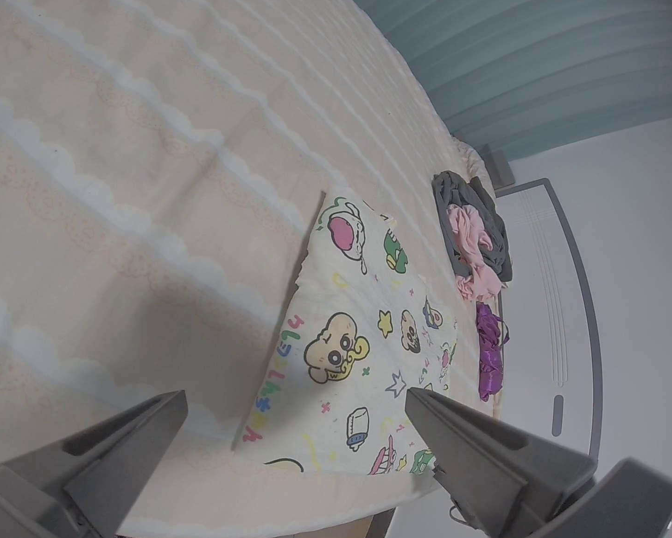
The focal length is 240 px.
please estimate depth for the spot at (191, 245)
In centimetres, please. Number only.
11.7
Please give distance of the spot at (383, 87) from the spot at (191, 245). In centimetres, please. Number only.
55.4
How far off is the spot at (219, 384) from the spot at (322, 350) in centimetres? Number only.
6.1
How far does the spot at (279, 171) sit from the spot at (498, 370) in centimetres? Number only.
78.8
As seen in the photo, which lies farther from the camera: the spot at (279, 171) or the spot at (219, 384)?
spot at (279, 171)
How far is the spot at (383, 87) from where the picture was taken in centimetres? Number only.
46.4
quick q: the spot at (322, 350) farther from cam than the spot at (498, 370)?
Nope.
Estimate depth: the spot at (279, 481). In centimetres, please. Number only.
12.6
